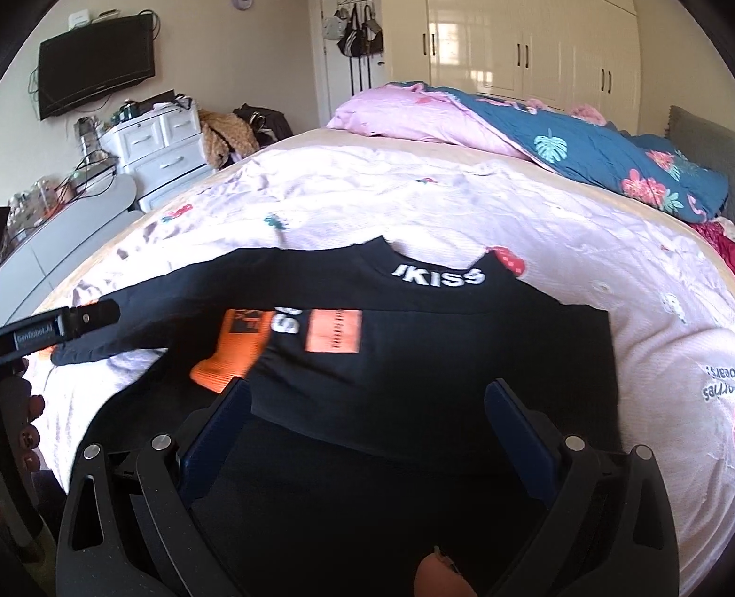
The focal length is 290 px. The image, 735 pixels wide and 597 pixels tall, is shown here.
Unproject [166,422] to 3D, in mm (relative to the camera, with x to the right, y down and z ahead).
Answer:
(-149, 91, 160)

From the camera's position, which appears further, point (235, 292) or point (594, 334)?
point (235, 292)

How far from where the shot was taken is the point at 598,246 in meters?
0.342

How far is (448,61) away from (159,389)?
2.765 metres

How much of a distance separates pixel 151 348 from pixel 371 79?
11.213 ft

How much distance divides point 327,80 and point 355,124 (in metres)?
2.462

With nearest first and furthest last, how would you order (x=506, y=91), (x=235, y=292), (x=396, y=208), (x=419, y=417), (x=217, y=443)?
(x=217, y=443)
(x=419, y=417)
(x=235, y=292)
(x=396, y=208)
(x=506, y=91)

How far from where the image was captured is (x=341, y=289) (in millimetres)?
280

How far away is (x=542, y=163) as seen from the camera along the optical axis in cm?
72.9

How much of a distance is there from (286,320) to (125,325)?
204 mm

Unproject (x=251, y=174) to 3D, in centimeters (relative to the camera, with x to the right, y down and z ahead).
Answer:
(-28.3, -30.2, 61.7)

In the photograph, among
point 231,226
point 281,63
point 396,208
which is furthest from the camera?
point 281,63

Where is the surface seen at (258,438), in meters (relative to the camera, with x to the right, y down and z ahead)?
(-0.073, 0.093, 0.166)

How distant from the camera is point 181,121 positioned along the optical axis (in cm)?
110.6

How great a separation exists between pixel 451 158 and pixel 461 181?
28.8cm

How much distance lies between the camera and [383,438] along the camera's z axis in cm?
16.6

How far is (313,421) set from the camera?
0.569 feet

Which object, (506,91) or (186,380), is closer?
(186,380)

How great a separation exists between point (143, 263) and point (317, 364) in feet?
1.177

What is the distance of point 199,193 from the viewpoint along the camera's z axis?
53.6cm

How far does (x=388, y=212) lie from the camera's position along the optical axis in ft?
1.380

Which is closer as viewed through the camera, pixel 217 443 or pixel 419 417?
pixel 217 443

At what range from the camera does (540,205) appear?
0.442 metres
